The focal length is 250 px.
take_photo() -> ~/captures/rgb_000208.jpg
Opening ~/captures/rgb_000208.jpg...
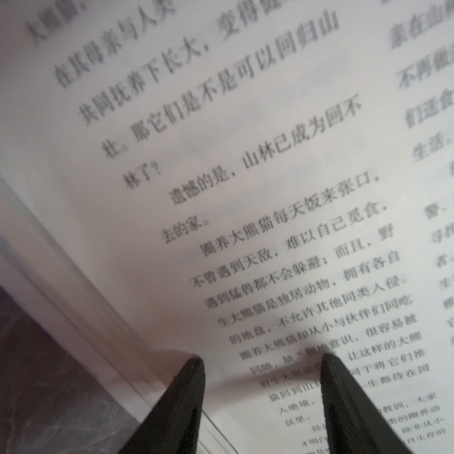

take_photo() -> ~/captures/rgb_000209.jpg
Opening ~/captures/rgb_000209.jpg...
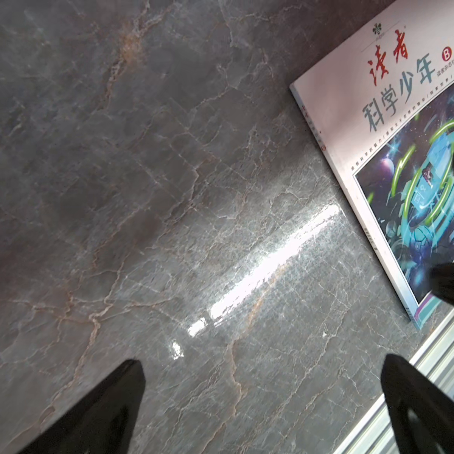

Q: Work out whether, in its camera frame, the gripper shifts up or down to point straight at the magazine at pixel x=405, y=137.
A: up
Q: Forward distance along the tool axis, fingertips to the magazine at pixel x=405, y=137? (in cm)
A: 18.0 centimetres
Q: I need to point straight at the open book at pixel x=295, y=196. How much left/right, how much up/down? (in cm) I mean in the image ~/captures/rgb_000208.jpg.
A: right: 0.8 centimetres, then up: 6.4 centimetres
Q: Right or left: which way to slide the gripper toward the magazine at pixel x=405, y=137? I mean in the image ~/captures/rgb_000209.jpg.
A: right
